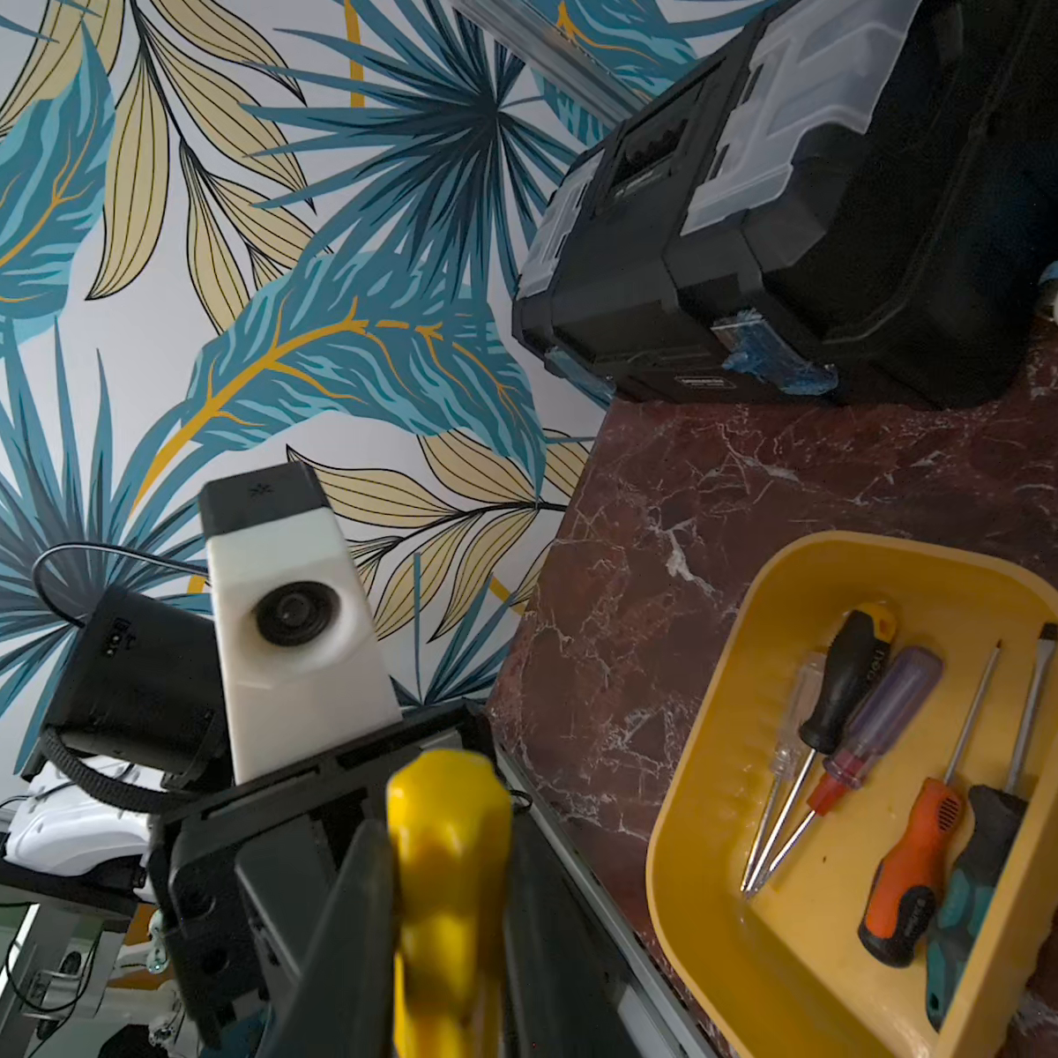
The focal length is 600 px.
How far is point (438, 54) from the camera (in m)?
0.68
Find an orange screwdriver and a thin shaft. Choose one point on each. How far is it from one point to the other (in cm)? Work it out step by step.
Orange screwdriver: at (908, 883), depth ≈ 28.3 cm
Thin shaft: at (1002, 641), depth ≈ 30.1 cm
Difference across the image ≈ 12.1 cm
Depth difference = 30.1 − 28.3 = 1.8 cm
Total distance = √(difference across the image² + depth difference²) = √(12.1² + 1.8²) = 12.2 cm
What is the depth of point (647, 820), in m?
0.47
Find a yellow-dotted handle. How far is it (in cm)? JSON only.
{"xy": [450, 802], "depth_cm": 7.7}
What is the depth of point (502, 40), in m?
0.69
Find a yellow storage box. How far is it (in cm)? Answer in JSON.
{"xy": [785, 979], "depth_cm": 32.9}
